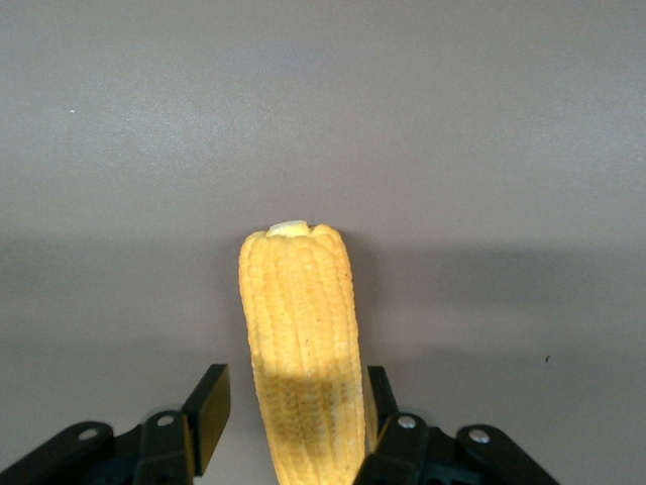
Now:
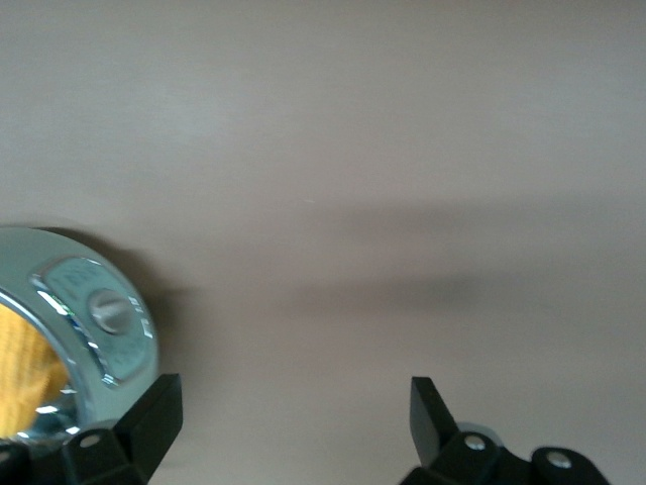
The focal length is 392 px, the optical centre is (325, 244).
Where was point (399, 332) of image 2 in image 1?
[244, 391]
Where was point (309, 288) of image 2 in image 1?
[71, 287]
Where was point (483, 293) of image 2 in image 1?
[415, 325]
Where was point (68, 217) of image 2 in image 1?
out of view
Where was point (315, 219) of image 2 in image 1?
[81, 150]
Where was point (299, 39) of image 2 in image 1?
out of view
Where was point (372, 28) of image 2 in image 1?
out of view
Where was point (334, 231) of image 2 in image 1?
[117, 177]
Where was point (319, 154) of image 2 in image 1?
[86, 17]
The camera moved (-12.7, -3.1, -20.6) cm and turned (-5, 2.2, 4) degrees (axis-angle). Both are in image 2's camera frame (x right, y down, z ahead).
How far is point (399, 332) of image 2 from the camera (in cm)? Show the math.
Same point in image 1: (244, 391)
Lens distortion: small
Corrected for the turn = (244, 391) rotated by (5, -2.2, -4) degrees = (240, 360)
Disparity in x = 240 - 399 = -159 px
Pixels from centre = 240 - 325 = -85 px
Depth = (focal length * move right - pixels from centre * move ahead) / disparity = (392 * (-12.7) - (-85) * (-20.6)) / (-159) = (-4978.4 - 1751) / (-159) = -6729.4 / (-159) = 42.3 cm
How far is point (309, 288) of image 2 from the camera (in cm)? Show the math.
Same point in image 1: (71, 287)
Lens distortion: small
Corrected for the turn = (71, 287) rotated by (5, -2.2, -4) degrees = (54, 272)
Disparity in x = 54 - 309 = -255 px
Pixels from centre = 54 - 325 = -271 px
Depth = (focal length * move right - pixels from centre * move ahead) / disparity = (392 * (-12.7) - (-271) * (-20.6)) / (-255) = (-4978.4 - 5582.6) / (-255) = -10561 / (-255) = 41.4 cm
